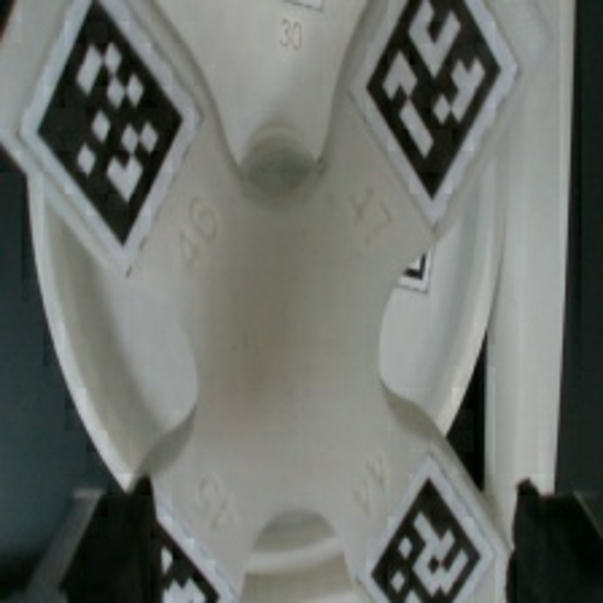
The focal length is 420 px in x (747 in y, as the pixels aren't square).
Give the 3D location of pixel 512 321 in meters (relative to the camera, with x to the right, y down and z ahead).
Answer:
(0.095, 0.006, 0.196)

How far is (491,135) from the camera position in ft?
0.294

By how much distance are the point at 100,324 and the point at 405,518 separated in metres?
0.150

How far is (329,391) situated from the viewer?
96mm

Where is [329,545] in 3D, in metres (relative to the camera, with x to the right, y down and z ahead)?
(0.012, 0.072, 0.219)

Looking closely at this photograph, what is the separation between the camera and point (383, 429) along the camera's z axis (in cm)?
9.9

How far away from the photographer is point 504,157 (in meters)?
0.189

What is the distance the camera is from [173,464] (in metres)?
0.096

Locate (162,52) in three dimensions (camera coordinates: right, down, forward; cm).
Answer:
(-2.7, -2.6, 8.1)

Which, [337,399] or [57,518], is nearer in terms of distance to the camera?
[337,399]

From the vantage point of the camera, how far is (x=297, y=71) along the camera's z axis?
7.34 inches

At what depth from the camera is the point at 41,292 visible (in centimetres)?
19.6

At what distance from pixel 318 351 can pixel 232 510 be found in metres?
0.030

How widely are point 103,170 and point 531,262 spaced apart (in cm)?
17.3

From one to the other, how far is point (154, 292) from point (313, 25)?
12.0 cm

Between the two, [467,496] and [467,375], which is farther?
[467,375]

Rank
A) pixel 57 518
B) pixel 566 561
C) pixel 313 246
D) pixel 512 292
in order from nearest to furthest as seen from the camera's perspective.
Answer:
pixel 566 561 < pixel 313 246 < pixel 512 292 < pixel 57 518

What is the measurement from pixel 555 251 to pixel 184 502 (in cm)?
16.6

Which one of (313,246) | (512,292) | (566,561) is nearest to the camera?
(566,561)

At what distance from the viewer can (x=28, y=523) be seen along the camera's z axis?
0.215 m

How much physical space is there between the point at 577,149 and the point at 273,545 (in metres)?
0.185

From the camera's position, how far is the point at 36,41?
7.9cm

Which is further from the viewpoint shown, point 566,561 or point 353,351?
point 353,351
